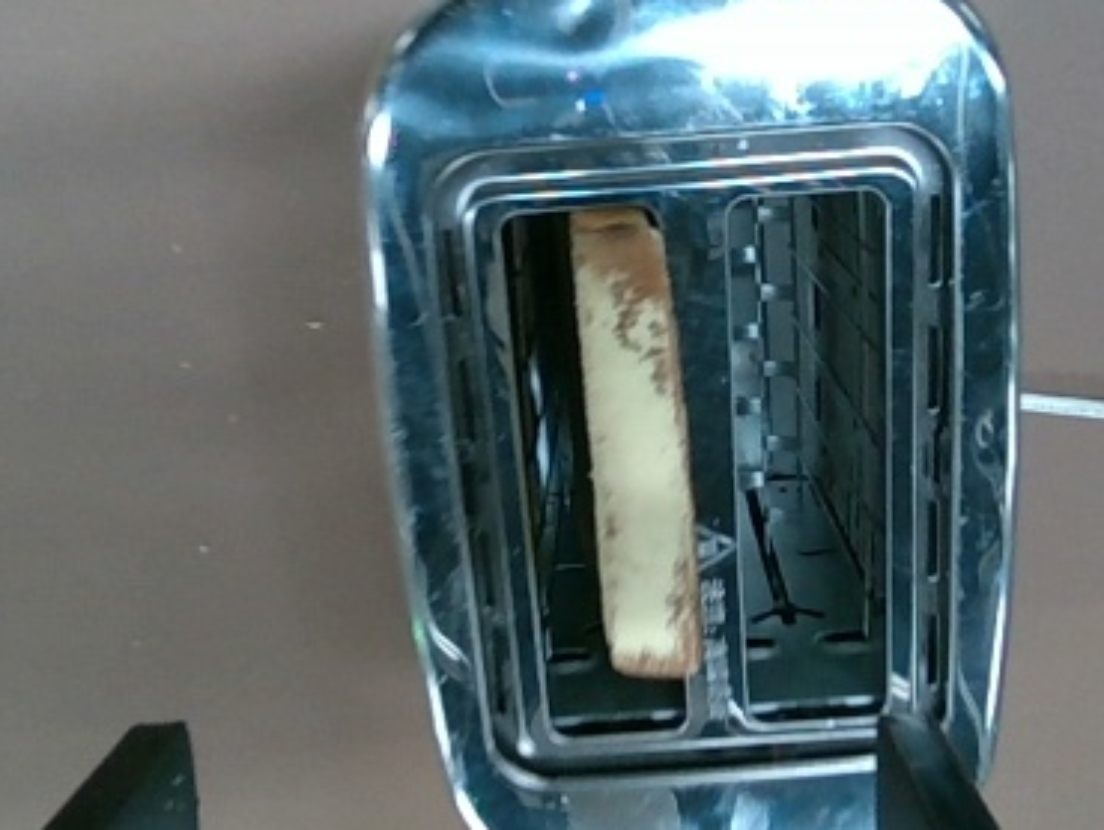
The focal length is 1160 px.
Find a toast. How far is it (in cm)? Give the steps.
Position in the image: (637, 482)
Edges: (589, 449), (687, 440)
Span in the image = √((687 - 589)² + (449 - 440)²) = 98 px
Physical span ≈ 2.4 cm
Depth = focal length × physical span / span in the image = 1160 × 2.4 / 98 = 28.4 cm
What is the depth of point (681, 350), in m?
0.278
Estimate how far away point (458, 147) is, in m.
0.254
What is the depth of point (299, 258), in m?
0.448
